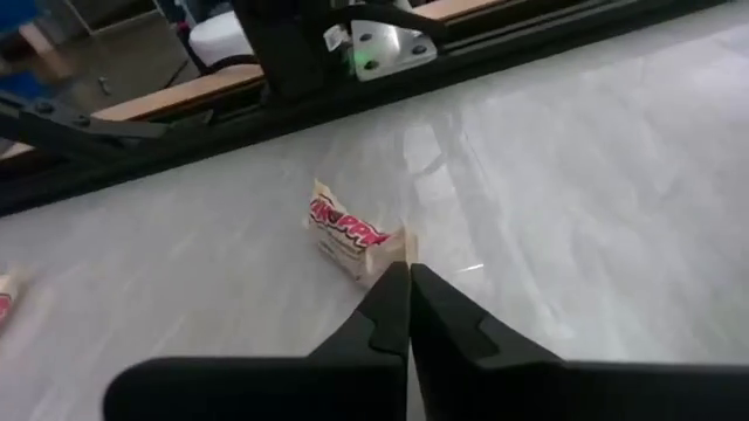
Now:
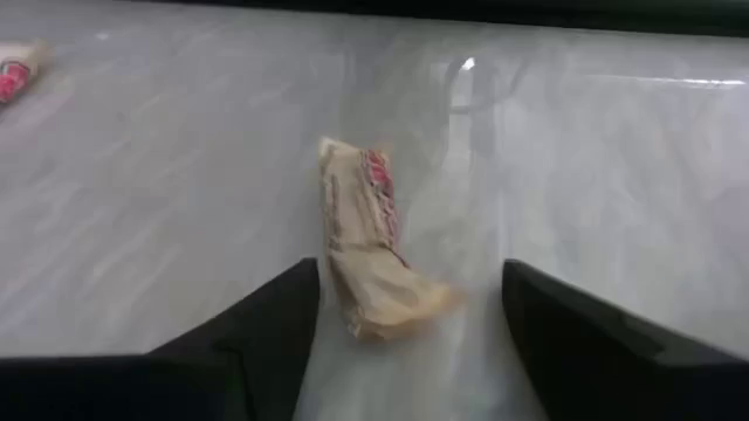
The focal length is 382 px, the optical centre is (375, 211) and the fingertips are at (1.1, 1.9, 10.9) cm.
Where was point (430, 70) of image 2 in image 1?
[375, 155]
